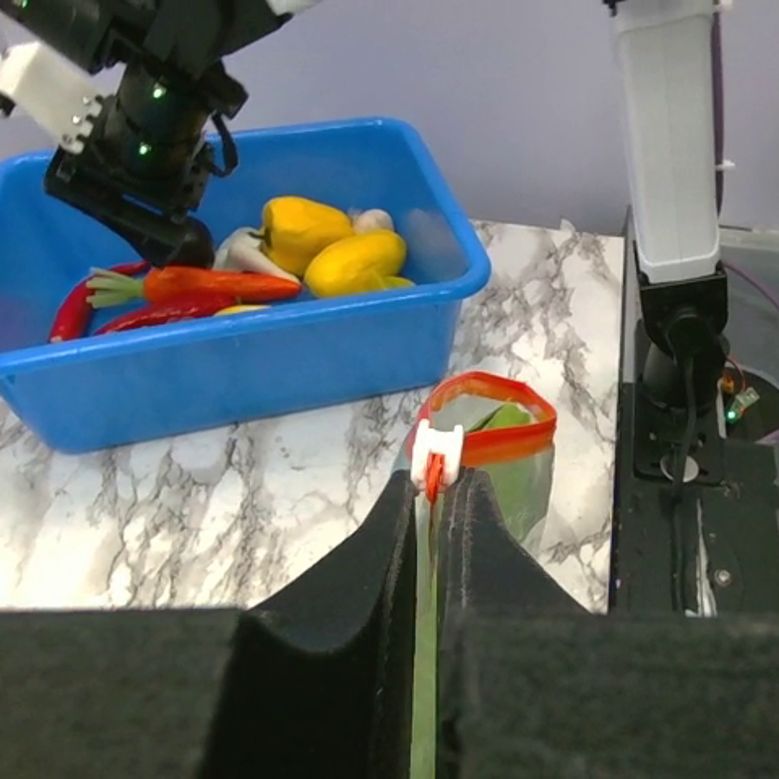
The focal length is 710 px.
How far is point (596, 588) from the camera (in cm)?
48.9
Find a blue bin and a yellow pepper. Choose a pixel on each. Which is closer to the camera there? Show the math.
Blue bin: at (180, 377), depth ~ 51.6 cm
Yellow pepper: at (305, 226), depth ~ 68.6 cm
Compare the depths: 51.6 < 68.6
Closer to the camera: blue bin
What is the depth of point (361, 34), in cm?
75.2
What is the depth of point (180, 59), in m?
0.41
